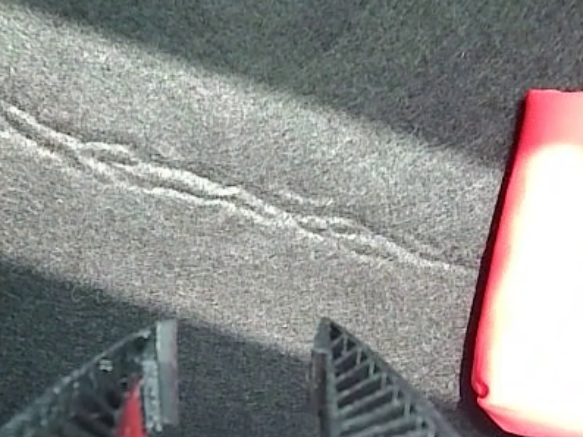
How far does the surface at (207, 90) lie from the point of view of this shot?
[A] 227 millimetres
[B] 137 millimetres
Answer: [A]
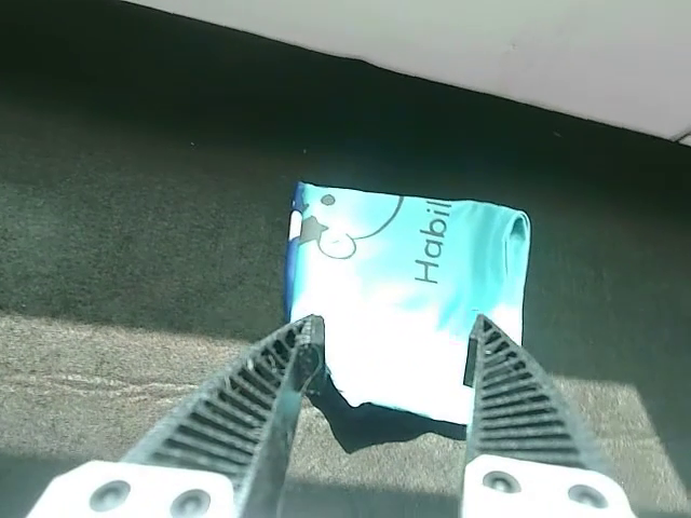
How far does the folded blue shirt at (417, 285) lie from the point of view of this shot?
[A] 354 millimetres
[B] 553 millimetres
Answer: [A]
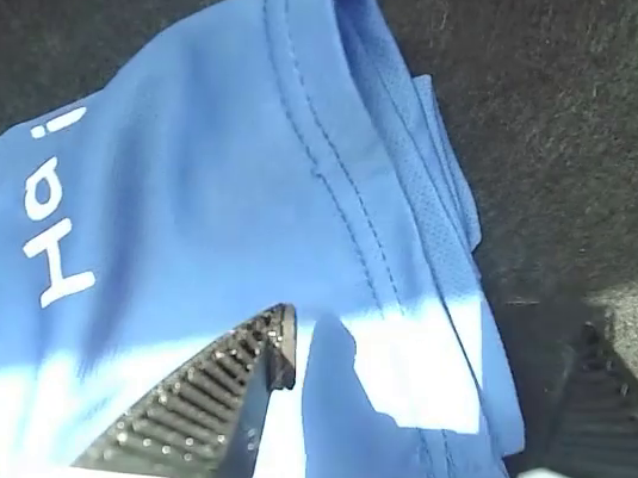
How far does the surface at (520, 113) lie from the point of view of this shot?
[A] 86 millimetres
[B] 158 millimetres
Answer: [B]
